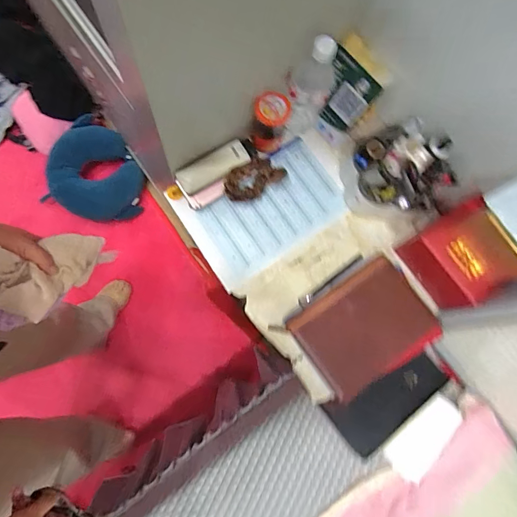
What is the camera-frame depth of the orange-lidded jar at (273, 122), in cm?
69.3
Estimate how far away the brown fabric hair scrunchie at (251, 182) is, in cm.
70.9
